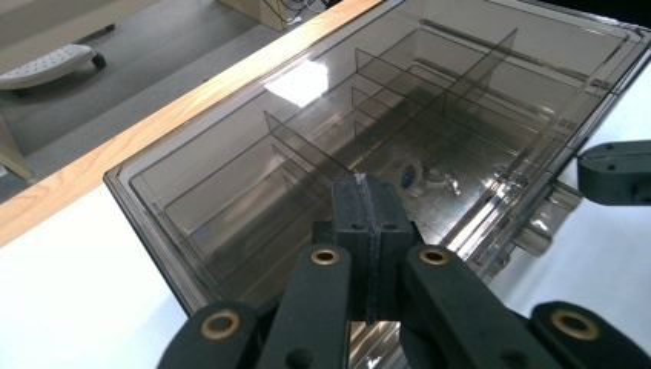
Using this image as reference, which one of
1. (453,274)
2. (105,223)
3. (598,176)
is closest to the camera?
(453,274)

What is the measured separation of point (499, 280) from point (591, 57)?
5.25 inches

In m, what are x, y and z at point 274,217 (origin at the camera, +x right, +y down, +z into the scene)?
(-0.034, 0.022, 0.221)

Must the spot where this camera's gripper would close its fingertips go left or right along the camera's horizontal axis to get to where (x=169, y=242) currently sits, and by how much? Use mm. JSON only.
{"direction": "left", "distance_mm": 66}

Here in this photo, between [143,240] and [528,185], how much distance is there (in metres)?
0.143

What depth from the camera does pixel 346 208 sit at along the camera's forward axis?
9.1cm

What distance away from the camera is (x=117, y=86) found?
1413mm

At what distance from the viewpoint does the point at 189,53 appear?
1.511m

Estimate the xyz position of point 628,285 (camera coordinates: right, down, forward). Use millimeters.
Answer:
(175, 58, 191)

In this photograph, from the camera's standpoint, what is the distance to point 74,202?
0.884ft

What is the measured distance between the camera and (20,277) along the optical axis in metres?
0.234

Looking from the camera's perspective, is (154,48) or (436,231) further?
(154,48)

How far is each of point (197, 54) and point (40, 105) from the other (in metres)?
0.679

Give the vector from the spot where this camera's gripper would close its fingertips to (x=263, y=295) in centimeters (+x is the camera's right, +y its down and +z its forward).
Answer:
(-4.6, 5.7, 7.8)

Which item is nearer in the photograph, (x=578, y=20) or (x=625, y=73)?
(x=625, y=73)

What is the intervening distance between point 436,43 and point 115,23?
80.86 inches

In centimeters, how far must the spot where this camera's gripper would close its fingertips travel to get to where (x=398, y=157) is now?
14.1

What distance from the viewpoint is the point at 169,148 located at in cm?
15.9

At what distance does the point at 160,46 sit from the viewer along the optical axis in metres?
1.564

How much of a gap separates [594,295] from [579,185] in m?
0.087

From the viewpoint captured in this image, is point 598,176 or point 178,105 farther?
point 178,105

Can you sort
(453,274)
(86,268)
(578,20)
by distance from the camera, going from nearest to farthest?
(453,274)
(578,20)
(86,268)

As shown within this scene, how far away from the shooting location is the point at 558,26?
181mm

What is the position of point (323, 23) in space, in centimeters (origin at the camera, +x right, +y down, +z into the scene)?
(-0.3, -20.5, 42.4)

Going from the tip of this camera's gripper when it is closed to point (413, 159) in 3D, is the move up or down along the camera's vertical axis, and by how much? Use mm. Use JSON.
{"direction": "up", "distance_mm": 26}

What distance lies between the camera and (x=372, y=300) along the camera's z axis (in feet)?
0.277

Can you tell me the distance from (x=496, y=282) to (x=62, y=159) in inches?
57.17
